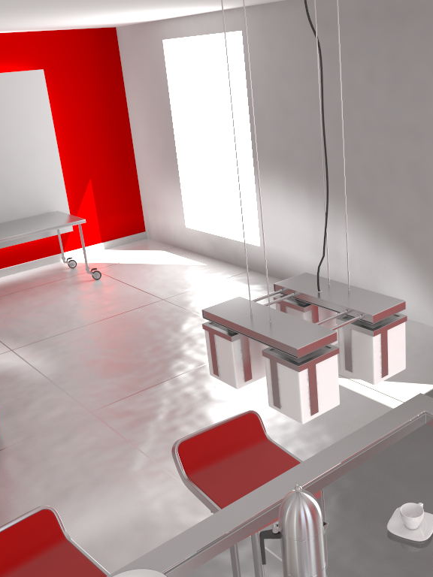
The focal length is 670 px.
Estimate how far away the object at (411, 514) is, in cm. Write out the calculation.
Opposite edges: (412, 502), (412, 529)
Actual size: about 7.3 cm
Apparent size = 529 - 502 = 27 px
Distance from the camera = focal length * actual size / apparent size = 670 * 7.3 / 27 = 181.1 cm
